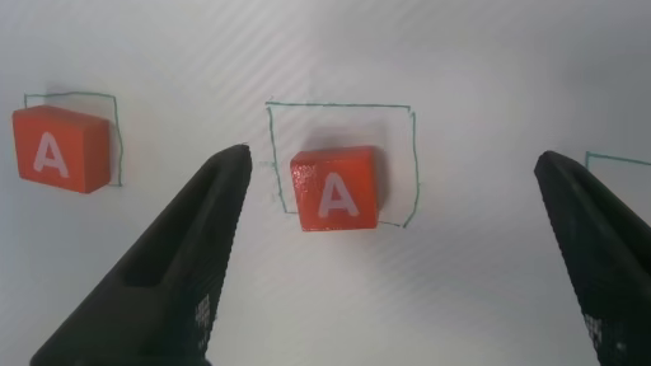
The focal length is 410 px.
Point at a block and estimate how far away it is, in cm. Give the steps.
Pixel: (60, 136)
Edges: (61, 108), (61, 187)
Apparent size = 187 - 108 = 79 px
Physical size ≈ 3.2 cm
Distance from the camera = focal length · physical size / apparent size = 410 · 3.2 / 79 = 16.6 cm
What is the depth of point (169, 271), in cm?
8.1
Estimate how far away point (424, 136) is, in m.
0.159
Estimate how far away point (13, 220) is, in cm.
19.6
